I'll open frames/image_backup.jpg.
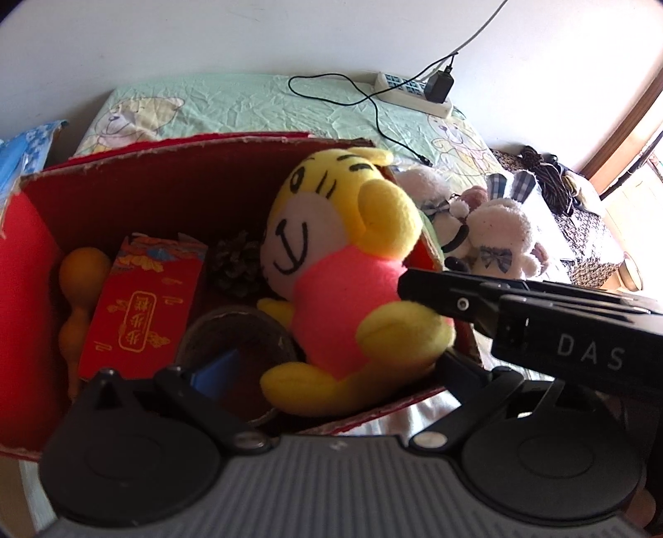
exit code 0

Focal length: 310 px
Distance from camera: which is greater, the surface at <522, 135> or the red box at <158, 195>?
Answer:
The surface at <522, 135>.
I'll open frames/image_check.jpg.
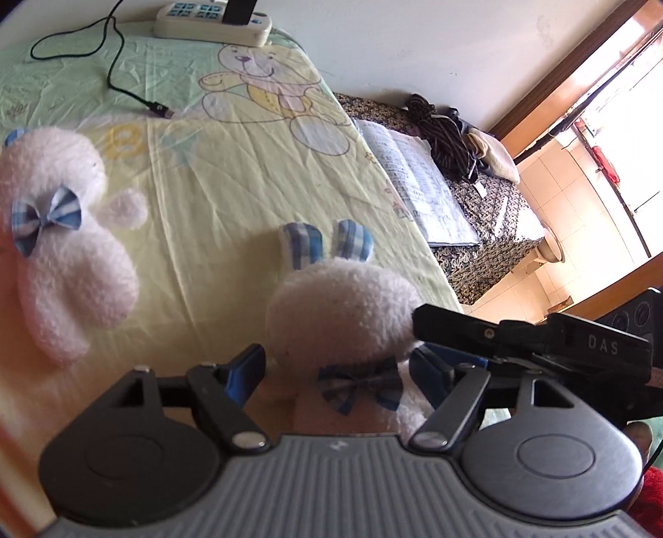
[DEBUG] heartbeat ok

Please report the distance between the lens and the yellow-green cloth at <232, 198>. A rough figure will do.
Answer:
The camera is 21 cm from the yellow-green cloth at <232, 198>.
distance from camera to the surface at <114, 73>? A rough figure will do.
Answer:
The depth is 21 cm.
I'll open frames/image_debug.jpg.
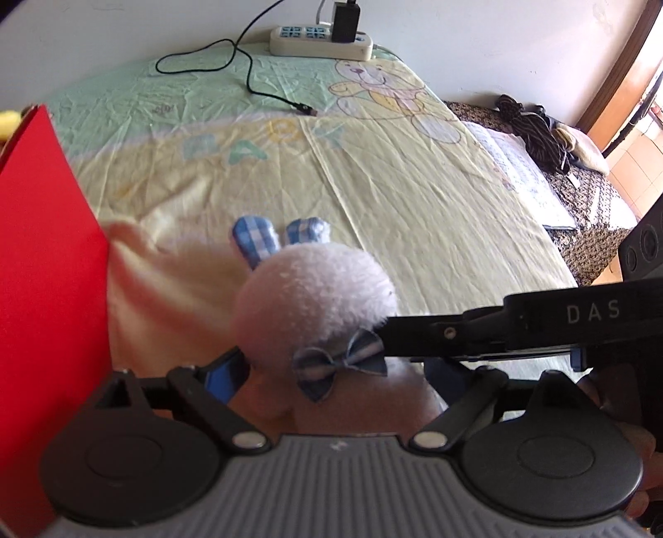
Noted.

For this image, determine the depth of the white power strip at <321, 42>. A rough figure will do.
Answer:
It's 38 cm away.
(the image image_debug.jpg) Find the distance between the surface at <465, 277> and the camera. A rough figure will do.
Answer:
Maybe 23 cm.
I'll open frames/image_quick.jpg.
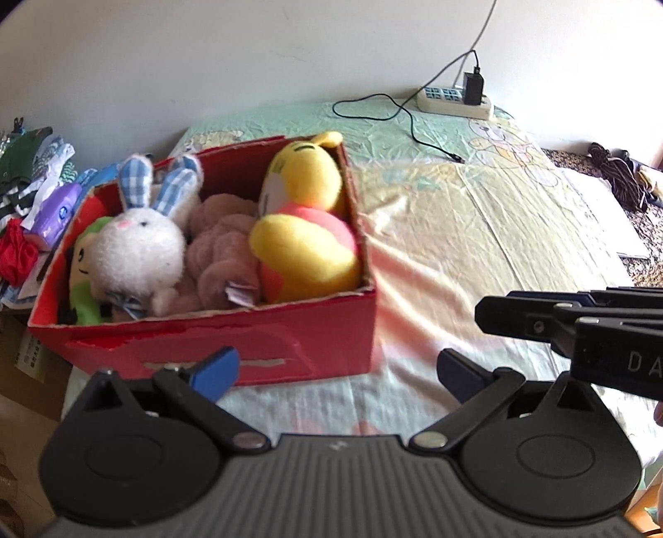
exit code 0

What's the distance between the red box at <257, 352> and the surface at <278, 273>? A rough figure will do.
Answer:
I get 7 cm.
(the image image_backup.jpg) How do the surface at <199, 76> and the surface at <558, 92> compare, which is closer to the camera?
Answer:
That would be the surface at <199, 76>.
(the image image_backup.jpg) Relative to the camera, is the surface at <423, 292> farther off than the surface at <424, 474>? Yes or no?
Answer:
Yes
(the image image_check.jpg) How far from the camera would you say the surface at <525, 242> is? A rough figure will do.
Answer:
The surface at <525, 242> sits about 80 cm away.
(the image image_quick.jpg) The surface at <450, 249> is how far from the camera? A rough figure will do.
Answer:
It's roughly 35 cm from the lens.
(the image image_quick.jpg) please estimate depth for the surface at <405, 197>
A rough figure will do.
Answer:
About 41 cm.
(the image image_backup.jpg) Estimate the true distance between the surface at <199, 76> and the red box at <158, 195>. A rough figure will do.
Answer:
It comes to 43 cm.
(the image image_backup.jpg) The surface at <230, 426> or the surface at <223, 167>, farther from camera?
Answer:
The surface at <223, 167>, by depth.
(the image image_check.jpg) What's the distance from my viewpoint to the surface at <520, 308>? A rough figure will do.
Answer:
Approximately 188 cm.
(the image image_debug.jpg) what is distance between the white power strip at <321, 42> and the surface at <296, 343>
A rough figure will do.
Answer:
Looks like 48 cm.
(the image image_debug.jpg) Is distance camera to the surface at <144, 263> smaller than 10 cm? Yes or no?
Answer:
No
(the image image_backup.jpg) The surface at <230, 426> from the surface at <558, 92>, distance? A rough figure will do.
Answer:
~112 cm
